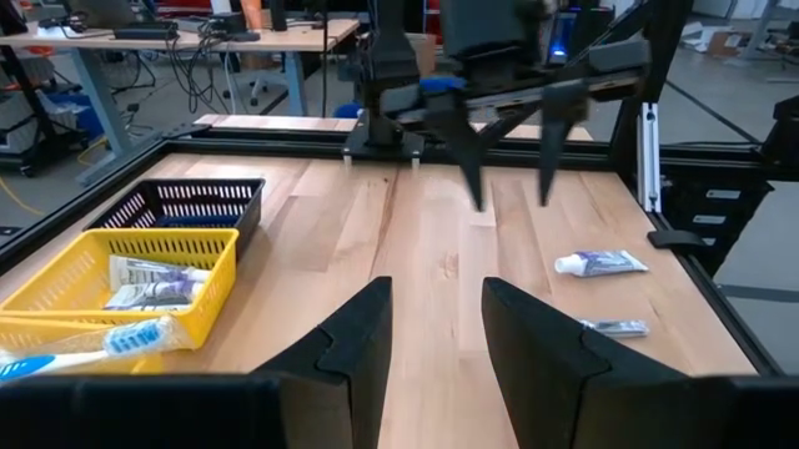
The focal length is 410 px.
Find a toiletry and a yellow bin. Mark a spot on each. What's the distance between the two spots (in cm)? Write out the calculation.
Toiletry: pixel (587, 263), depth ≈ 41.1 cm
Yellow bin: pixel (65, 293), depth ≈ 36.3 cm
Difference in the image plane ≈ 49.5 cm
Depth difference = 41.1 − 36.3 = 4.8 cm
Distance = √(difference in the image plane² + depth difference²) = √(49.5² + 4.8²) = 49.7 cm
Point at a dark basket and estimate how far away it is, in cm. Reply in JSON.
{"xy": [167, 203], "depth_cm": 49.6}
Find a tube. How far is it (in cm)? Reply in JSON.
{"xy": [165, 297], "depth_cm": 36.1}
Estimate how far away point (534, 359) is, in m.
0.07
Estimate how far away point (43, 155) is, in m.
2.53
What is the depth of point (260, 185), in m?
0.48
